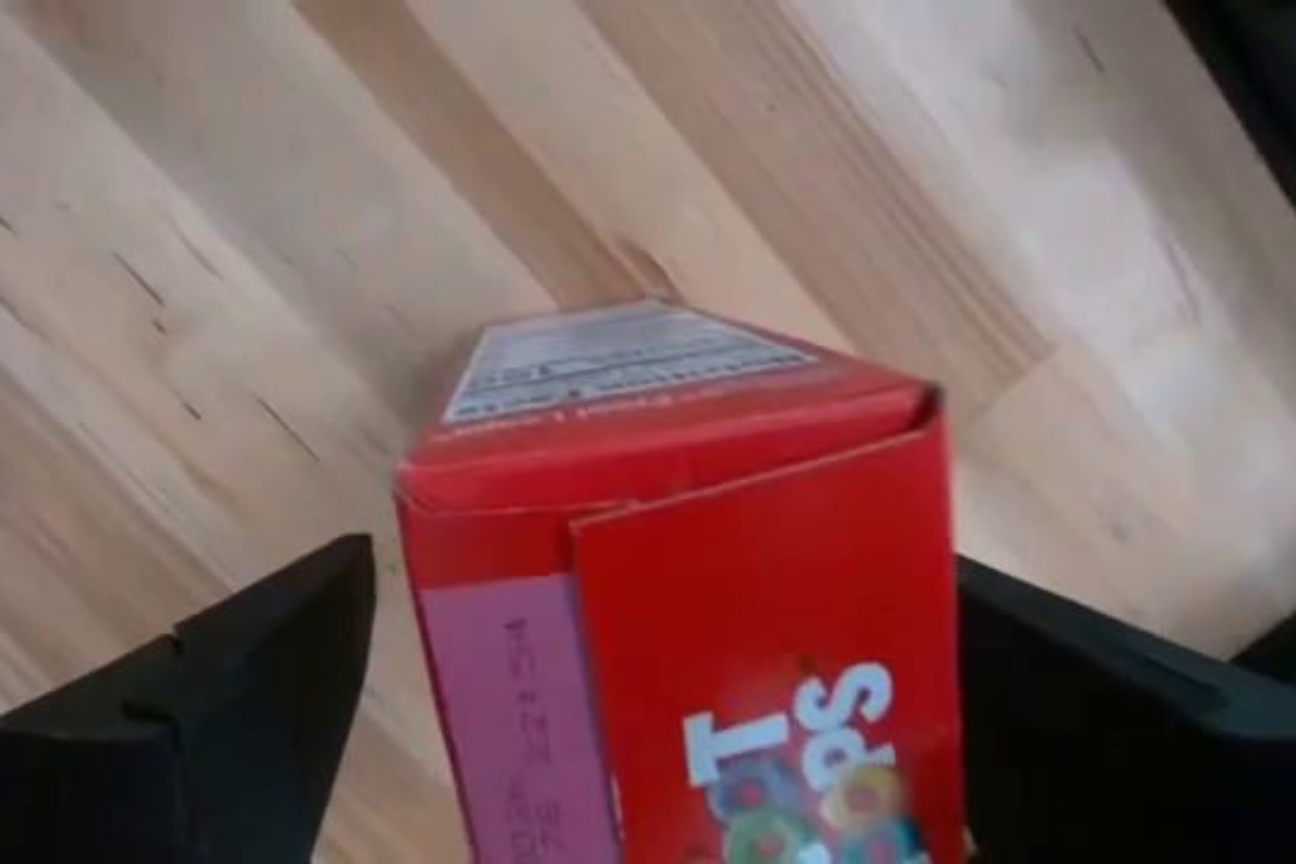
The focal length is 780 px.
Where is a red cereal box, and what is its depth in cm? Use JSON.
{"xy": [675, 478], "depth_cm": 5.9}
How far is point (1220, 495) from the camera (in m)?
0.190
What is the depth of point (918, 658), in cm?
6.3
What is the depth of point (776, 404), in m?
0.063
